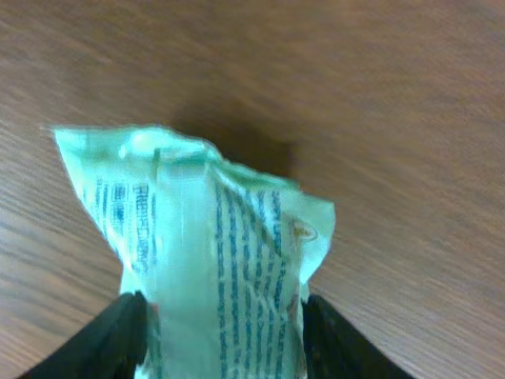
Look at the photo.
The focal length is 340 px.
- What planar move lines the claw up with the mint-green packet at (200, 242), no forward motion?
- That's 0.4 centimeters to the left and 2.5 centimeters up.
- Depth estimate for the mint-green packet at (200, 242), please.
- It's about 8.2 centimeters away.
